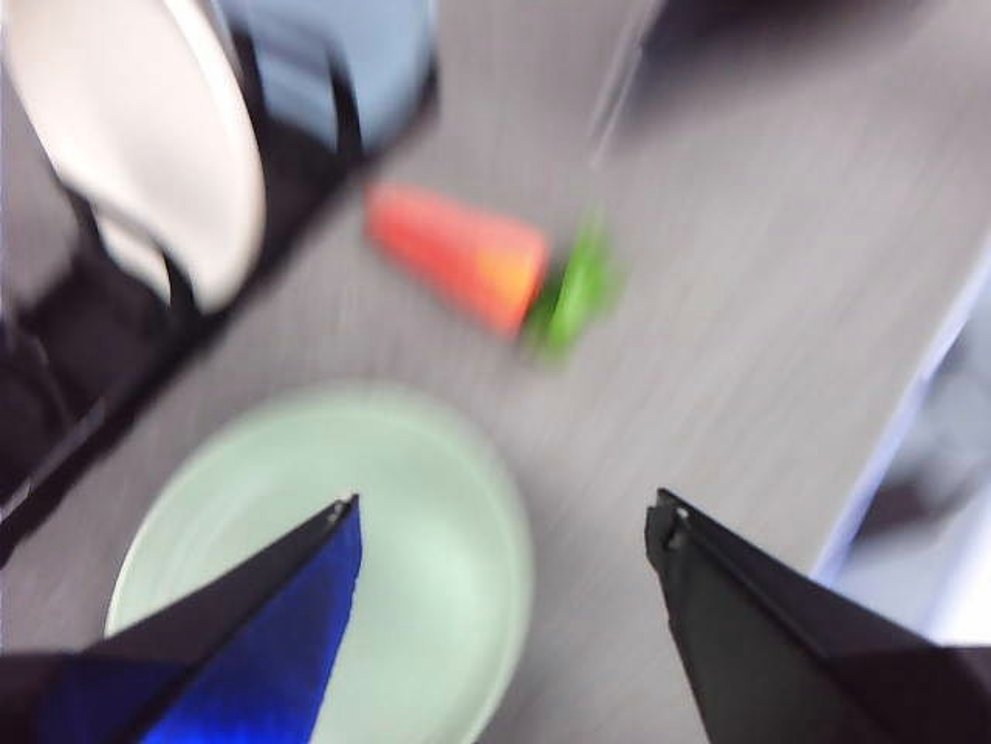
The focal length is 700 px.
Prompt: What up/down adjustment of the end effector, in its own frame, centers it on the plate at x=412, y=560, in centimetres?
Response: down 14.2 centimetres

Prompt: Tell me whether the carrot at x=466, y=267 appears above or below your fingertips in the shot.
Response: above

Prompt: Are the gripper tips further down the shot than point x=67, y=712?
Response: no

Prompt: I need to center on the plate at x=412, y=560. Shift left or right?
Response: left

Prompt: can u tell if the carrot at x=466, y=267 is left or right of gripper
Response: left

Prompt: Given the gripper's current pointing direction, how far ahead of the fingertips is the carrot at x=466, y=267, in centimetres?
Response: about 29.9 centimetres

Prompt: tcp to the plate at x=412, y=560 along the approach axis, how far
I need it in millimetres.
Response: about 185 millimetres

